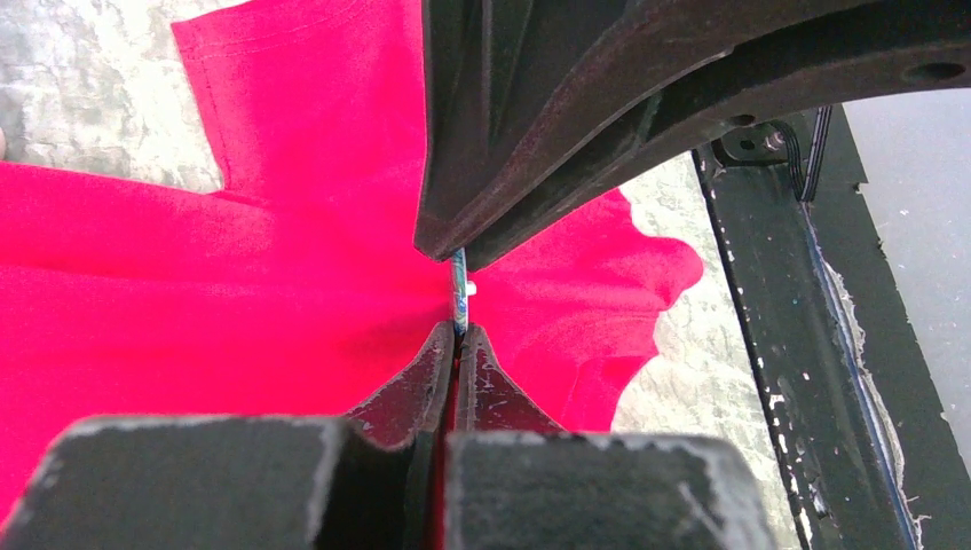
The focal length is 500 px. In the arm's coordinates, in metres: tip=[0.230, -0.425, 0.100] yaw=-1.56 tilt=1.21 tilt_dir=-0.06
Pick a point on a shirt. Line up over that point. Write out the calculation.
Shirt: pixel (229, 264)
Spot straight below the gripper: (434, 371)
Offset right in the picture ≈ -0.090 m
Offset up in the picture ≈ 0.039 m
Picture right, in the arm's axes = (cos(yaw), sin(yaw)) = (cos(-1.56), sin(-1.56)) = (0.011, -1.000)
Picture up, in the arm's axes = (-sin(yaw), cos(yaw)) = (1.000, 0.011)
Move = offset right × picture right + offset up × picture up = -0.090 × (0.011, -1.000) + 0.039 × (1.000, 0.011) = (0.038, 0.090) m
New position = tip + move = (0.230, -0.425) + (0.038, 0.090) = (0.268, -0.335) m
Length of the move = √(0.038² + 0.090²) = 0.098 m
Already lined up (within 0.02 m)? 0.098 ≥ 0.02, so no
